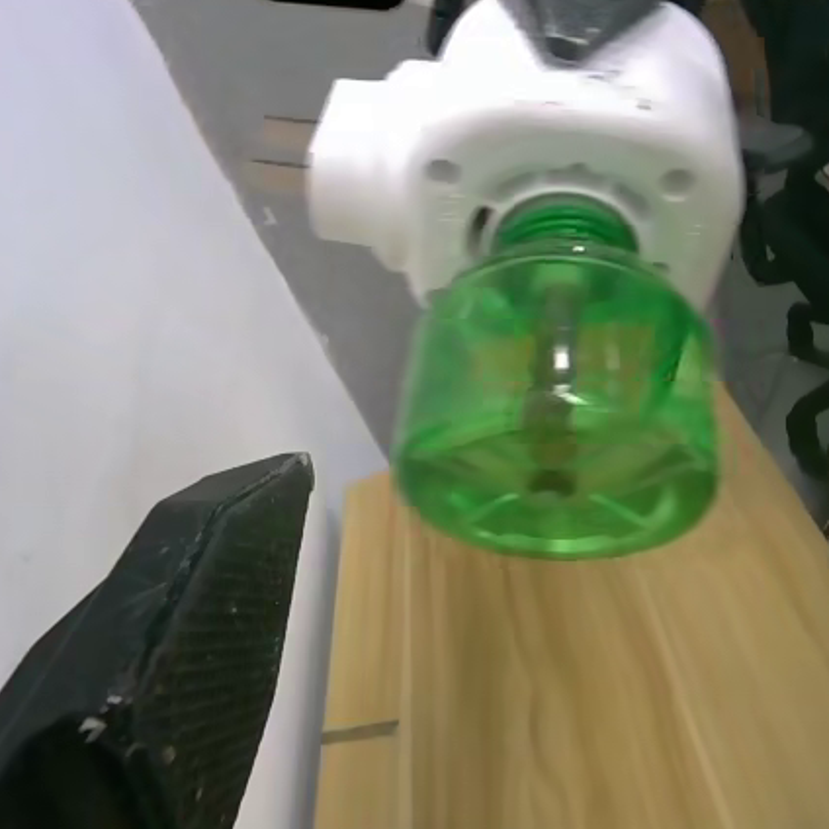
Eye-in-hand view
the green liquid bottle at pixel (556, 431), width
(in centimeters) 4 cm
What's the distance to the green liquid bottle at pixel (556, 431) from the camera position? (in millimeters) 97 mm
